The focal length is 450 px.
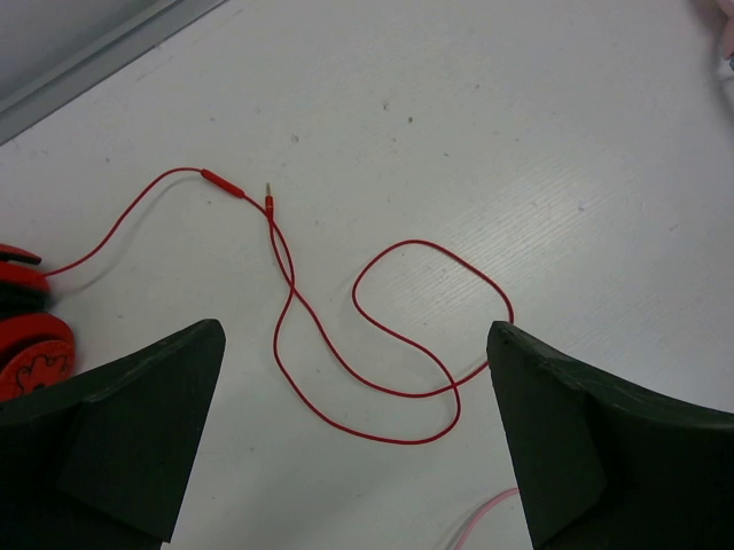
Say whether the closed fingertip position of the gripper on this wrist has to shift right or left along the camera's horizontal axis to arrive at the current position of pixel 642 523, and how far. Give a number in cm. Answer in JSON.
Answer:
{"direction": "right", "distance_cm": 4.8}

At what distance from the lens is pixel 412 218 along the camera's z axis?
400mm

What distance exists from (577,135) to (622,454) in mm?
398

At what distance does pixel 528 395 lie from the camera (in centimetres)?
11.2

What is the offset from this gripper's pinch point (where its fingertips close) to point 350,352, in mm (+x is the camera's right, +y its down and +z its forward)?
(-11, 45, 238)

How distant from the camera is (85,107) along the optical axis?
16.81 inches

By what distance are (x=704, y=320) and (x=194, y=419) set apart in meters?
0.420

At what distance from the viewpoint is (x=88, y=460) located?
0.263 ft

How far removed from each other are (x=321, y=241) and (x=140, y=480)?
12.33 inches

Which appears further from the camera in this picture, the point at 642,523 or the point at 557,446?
the point at 557,446

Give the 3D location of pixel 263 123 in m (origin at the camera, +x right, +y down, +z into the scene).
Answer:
(-0.100, -0.148, 0.418)

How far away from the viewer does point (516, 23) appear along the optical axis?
1.380ft

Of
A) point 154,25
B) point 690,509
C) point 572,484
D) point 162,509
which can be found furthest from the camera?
point 154,25

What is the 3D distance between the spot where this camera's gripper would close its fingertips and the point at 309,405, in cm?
25.1

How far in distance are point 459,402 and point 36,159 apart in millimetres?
451

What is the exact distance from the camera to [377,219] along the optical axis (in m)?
0.401

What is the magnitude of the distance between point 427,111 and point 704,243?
0.271 m

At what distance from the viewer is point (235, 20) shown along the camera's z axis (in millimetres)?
433

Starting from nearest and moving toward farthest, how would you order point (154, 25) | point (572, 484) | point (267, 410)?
point (572, 484) < point (267, 410) < point (154, 25)

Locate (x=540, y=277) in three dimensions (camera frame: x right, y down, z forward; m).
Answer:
(0.148, -0.003, 0.389)

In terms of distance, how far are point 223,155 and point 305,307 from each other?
163mm

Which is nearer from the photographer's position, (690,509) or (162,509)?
(690,509)

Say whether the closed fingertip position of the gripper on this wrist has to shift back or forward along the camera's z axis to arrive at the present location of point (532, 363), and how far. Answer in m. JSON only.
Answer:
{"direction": "back", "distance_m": 0.041}

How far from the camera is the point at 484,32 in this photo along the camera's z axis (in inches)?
16.57

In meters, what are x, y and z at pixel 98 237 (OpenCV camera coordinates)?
(-0.251, -0.040, 0.409)

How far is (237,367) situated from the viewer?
38.9 centimetres

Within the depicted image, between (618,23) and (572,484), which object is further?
(618,23)
